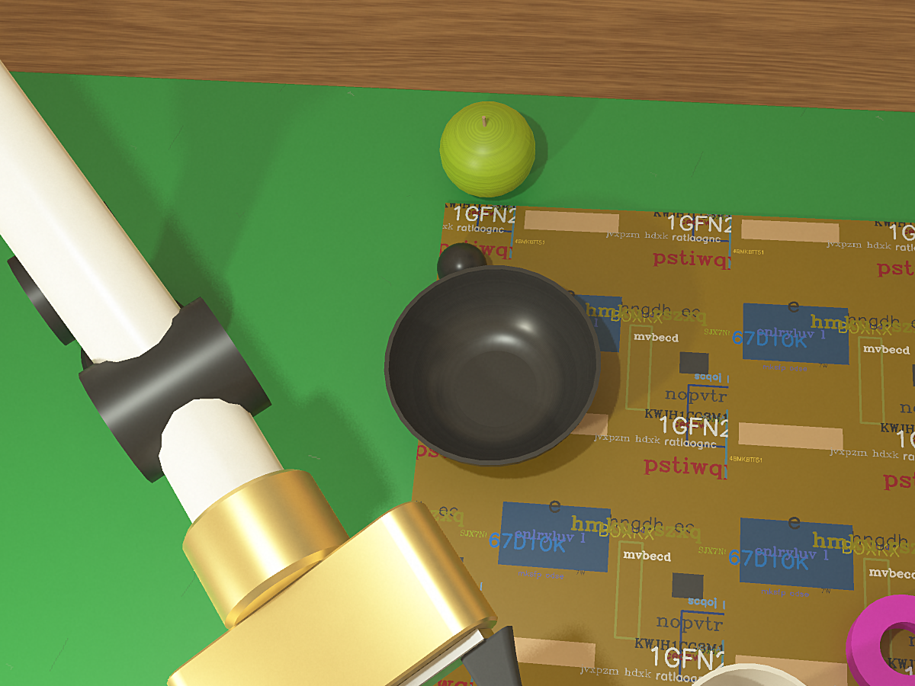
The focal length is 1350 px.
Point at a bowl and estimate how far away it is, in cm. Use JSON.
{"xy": [492, 365], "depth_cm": 92.4}
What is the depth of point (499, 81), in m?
1.80
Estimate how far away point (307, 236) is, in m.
0.98
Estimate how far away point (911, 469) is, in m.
0.87
